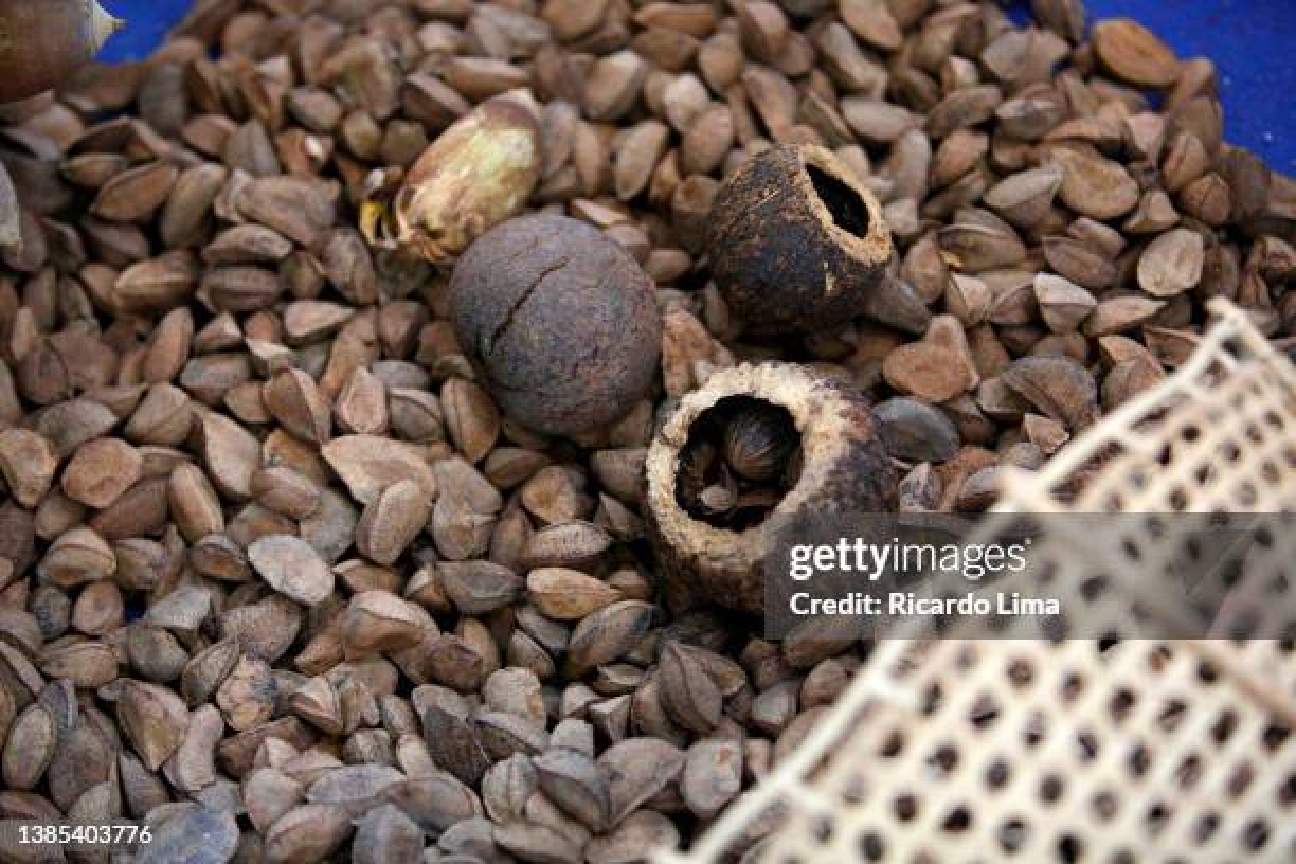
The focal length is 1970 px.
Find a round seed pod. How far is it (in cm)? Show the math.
Pixel: (803, 488)
Endpoints: (659, 562), (856, 392)
Span in the image = √((856 - 659)² + (562 - 392)²) = 260 px
Physical span ≈ 11.0 cm
Depth = focal length · physical span / span in the image = 1970 · 11.0 / 260 = 83.3 cm
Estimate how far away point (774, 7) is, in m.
1.041
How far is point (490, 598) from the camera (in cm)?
88.1
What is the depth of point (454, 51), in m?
1.053
